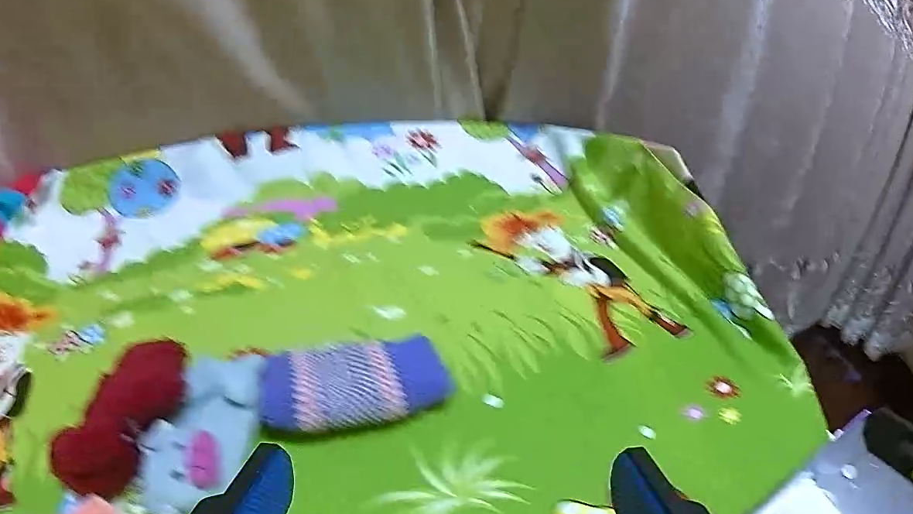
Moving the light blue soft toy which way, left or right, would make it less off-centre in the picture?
Right.
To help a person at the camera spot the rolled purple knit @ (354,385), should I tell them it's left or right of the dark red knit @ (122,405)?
Right.
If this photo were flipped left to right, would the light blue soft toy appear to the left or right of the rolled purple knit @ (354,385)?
Right.
